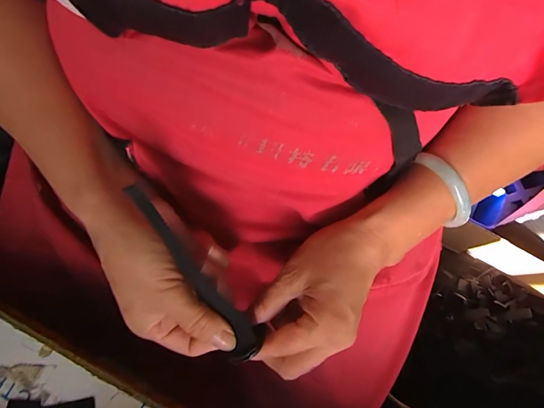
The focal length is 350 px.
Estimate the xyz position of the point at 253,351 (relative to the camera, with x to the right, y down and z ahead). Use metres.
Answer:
(-0.012, 0.103, 0.249)

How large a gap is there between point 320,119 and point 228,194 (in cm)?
9.3

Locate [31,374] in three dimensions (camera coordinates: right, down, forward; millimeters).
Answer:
(-186, 132, 288)

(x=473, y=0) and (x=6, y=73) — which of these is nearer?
(x=473, y=0)

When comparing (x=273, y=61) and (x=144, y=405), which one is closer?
(x=273, y=61)

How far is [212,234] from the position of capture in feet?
1.005

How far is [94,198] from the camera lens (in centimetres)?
24.0

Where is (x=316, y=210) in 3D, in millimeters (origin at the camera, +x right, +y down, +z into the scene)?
(36, 5, 277)

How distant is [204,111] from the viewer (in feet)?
0.744

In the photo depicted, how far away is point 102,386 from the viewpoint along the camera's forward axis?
0.285m

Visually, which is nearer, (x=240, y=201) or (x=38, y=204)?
(x=240, y=201)

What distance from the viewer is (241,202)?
0.907 feet

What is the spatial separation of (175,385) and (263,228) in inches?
8.42

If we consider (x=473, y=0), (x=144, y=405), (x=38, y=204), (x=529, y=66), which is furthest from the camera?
(x=38, y=204)

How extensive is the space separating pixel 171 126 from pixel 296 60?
95 mm

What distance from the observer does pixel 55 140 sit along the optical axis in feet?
0.868

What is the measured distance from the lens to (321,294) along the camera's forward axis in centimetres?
23.9

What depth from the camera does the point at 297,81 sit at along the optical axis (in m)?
0.209

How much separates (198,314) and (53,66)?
8.33 inches

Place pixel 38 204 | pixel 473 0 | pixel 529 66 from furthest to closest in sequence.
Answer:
pixel 38 204 → pixel 529 66 → pixel 473 0

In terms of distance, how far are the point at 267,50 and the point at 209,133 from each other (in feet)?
0.221

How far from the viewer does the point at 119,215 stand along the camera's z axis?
23.8 cm

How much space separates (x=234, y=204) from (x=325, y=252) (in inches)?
3.15
